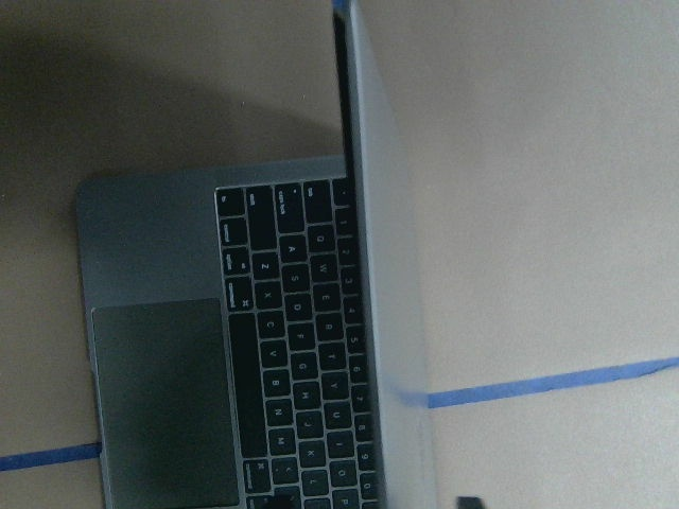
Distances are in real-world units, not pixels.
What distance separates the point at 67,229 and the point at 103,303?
5.6cm

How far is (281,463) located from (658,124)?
0.327 meters

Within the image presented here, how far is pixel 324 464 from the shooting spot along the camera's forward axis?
322 mm

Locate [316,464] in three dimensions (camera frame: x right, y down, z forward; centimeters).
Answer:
(-1.5, 13.6, 32.2)

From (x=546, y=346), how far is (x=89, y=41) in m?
0.361

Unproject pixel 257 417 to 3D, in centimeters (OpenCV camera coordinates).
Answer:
(-5.4, 10.5, 32.4)

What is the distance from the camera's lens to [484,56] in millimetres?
318

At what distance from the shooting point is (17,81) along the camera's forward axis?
1.078 ft

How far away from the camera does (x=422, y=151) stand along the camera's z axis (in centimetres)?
32.0

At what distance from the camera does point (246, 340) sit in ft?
1.060

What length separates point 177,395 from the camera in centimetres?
32.6

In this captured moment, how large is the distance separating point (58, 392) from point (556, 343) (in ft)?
1.085

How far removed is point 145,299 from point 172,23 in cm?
18.3

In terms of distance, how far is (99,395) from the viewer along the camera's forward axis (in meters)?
0.328

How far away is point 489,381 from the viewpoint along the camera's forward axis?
0.320 m

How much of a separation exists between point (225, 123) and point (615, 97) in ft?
0.828

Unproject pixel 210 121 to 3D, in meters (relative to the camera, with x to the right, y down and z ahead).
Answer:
(-0.085, -0.089, 0.324)

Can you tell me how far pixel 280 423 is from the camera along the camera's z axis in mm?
323
